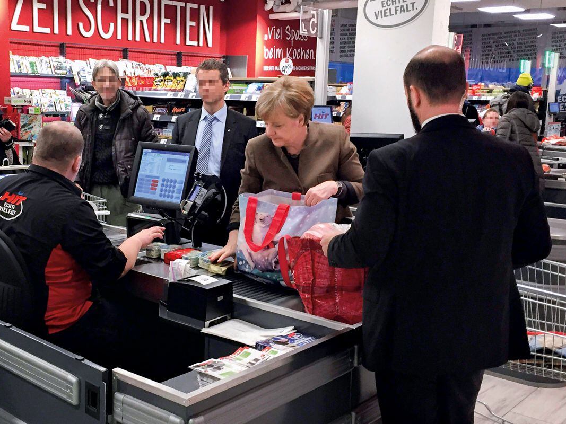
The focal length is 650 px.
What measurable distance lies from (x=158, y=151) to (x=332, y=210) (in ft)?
3.38

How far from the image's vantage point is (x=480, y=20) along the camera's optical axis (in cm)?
1992

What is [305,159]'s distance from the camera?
2.63m

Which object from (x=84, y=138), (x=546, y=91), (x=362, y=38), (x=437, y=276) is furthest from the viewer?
(x=546, y=91)

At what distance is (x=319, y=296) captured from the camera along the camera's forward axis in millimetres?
2163

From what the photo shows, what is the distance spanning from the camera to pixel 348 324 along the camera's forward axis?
210cm

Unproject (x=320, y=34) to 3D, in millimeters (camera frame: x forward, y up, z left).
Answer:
(8199, 2260, -478)

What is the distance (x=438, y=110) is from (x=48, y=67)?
9.08 metres

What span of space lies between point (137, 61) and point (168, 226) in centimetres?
954

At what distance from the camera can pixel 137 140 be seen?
4611mm

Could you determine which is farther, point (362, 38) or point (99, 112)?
point (362, 38)

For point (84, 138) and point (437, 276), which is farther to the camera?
point (84, 138)

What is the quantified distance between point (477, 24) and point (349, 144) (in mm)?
19918

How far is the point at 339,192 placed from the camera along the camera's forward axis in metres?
2.45

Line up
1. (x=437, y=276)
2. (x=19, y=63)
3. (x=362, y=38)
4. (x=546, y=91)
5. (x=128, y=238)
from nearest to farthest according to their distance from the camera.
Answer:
(x=437, y=276) → (x=128, y=238) → (x=362, y=38) → (x=19, y=63) → (x=546, y=91)

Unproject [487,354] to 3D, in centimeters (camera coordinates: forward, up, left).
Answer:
(180, -40, -57)

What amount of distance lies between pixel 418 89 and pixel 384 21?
380 cm

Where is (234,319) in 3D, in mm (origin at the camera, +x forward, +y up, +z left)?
(2265, -376, 171)

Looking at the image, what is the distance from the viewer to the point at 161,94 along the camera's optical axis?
902 centimetres

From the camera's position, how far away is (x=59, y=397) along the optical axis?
1.81 meters

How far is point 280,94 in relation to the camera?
2.45 meters

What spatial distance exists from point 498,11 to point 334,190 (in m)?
13.7

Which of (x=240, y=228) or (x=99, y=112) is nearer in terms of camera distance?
(x=240, y=228)
